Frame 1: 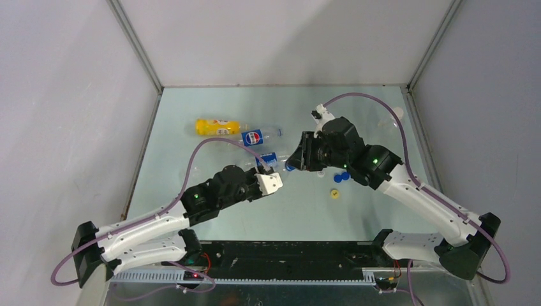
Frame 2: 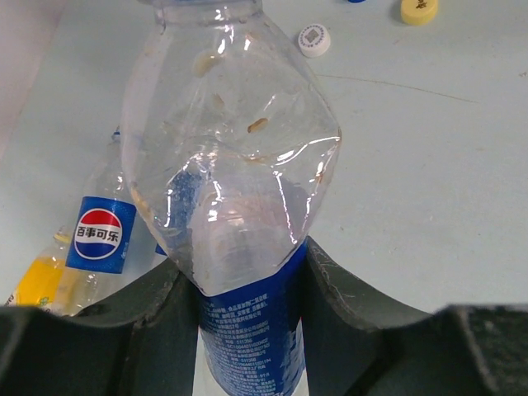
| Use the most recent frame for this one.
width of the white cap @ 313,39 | 3.0 cm. |
